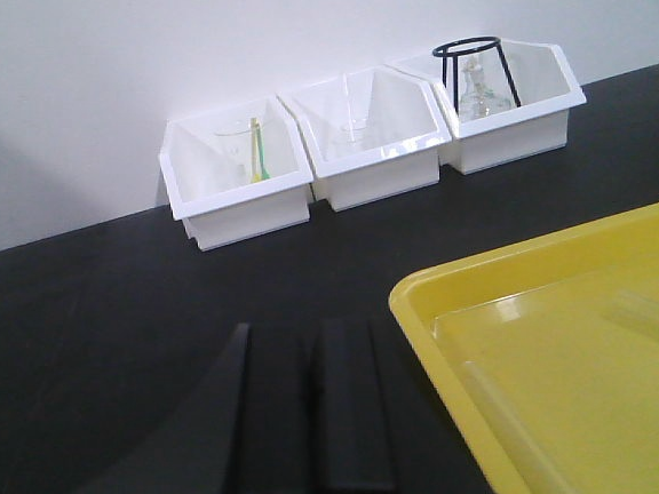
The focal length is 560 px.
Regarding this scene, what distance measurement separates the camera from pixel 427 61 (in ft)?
2.592

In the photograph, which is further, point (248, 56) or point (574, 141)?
point (248, 56)

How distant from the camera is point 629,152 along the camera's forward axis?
24.42 inches

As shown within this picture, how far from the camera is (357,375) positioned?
0.096m

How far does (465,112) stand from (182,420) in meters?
0.663

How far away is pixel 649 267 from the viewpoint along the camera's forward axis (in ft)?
1.397

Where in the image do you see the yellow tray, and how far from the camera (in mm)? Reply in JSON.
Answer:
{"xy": [549, 349], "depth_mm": 373}

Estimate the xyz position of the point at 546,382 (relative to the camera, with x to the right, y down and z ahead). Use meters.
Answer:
(0.129, 0.081, 0.349)

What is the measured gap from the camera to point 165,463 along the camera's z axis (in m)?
0.071

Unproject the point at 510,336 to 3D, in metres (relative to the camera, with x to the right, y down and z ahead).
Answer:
(0.122, 0.060, 0.391)

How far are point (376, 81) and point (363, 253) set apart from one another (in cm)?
33.6

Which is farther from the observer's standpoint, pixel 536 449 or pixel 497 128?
pixel 497 128

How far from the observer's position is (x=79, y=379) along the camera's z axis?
1.492 feet

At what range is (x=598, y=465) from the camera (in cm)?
29.3

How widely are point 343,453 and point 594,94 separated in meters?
0.871

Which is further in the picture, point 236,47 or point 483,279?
point 236,47

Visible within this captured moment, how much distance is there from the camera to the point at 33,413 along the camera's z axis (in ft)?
1.402

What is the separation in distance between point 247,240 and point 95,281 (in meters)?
0.172
